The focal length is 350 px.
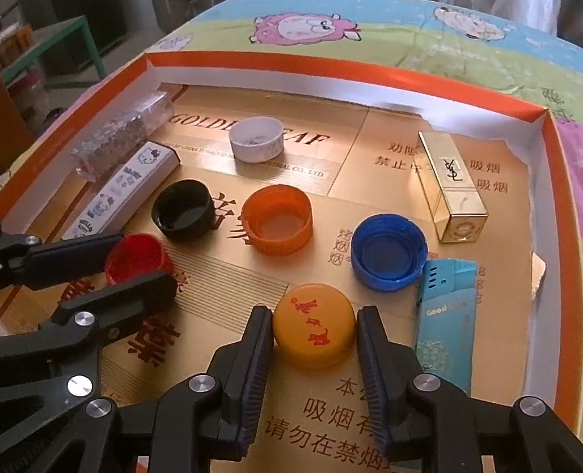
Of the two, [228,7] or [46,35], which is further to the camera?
[46,35]

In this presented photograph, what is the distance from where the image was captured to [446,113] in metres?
0.187

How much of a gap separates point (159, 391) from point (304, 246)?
0.283 ft

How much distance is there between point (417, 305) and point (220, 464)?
0.312ft

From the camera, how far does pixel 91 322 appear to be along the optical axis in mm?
96

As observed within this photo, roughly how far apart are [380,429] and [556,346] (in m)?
0.080

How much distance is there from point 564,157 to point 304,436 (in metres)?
0.170

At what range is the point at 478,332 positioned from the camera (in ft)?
0.389

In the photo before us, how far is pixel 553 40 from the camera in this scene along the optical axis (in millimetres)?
308

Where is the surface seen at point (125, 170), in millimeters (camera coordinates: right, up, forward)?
(-94, 36, 178)

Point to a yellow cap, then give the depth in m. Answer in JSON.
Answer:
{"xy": [316, 335], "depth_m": 0.114}

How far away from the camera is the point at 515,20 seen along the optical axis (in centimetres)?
87.5

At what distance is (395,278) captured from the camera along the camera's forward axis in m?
0.130

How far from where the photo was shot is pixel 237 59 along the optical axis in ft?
0.722

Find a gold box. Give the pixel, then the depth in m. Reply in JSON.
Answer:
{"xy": [453, 187], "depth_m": 0.138}

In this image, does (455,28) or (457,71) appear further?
(455,28)

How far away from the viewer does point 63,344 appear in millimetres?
84

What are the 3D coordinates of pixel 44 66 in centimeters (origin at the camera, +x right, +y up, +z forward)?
(-181.3, 119.0, 183.4)

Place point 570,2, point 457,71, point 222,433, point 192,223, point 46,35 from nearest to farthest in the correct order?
point 222,433 < point 192,223 < point 457,71 < point 570,2 < point 46,35
